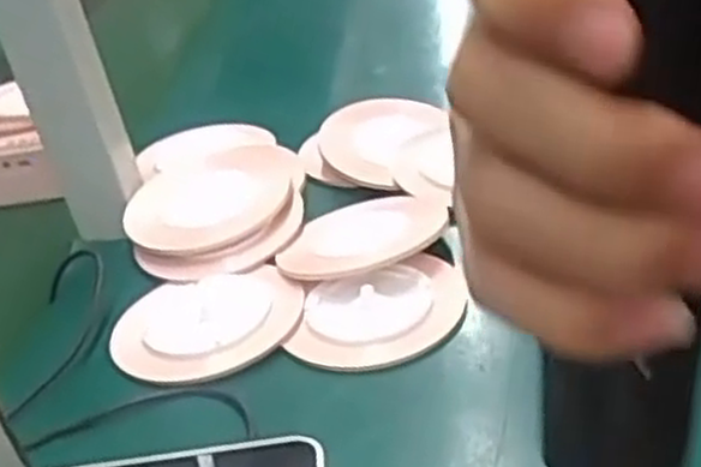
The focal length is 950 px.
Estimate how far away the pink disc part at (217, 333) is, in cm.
50.9
